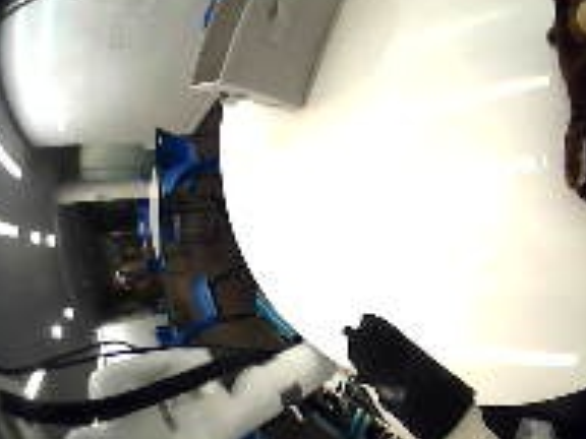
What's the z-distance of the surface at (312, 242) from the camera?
0.396 metres
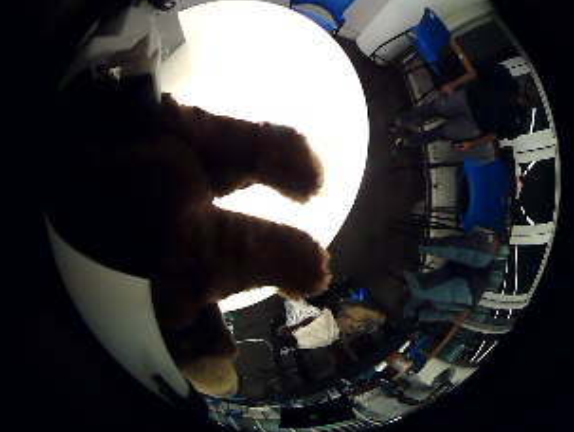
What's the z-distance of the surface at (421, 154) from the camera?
1.316 metres
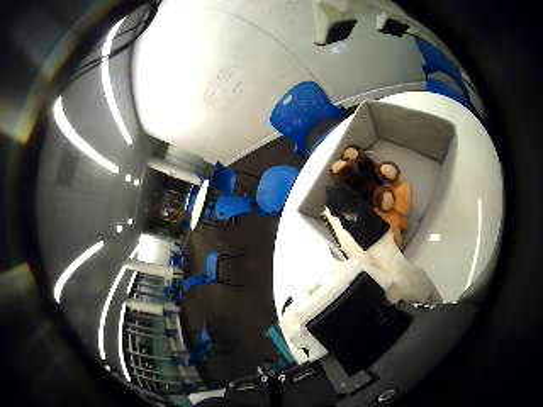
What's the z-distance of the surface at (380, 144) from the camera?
0.293 metres
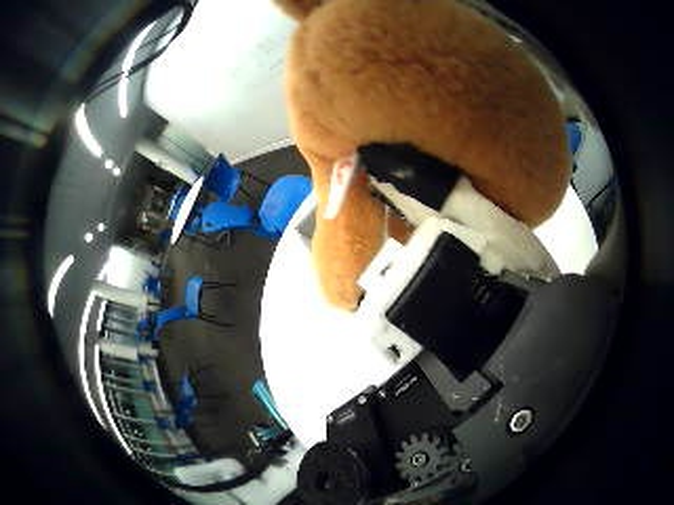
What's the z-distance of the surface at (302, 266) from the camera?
0.420 metres
